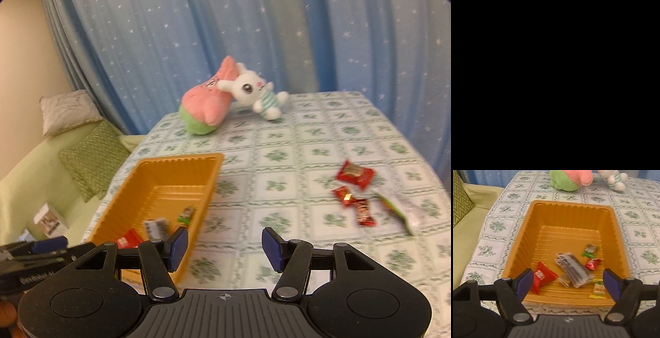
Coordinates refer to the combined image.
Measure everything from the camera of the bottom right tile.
Check if the tray at (570,205) is closer to camera than the point at (512,261). Answer in JSON. Answer: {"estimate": false}
When you look at this photo, can you tell me which of the two, the point at (471,202) or the point at (483,276), is positioned farther away from the camera that took it? Answer in JSON. Answer: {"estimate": "point at (471,202)"}
quick check: the point at (529,280) or the point at (657,263) closer to cam? Answer in JSON. Answer: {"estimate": "point at (529,280)"}
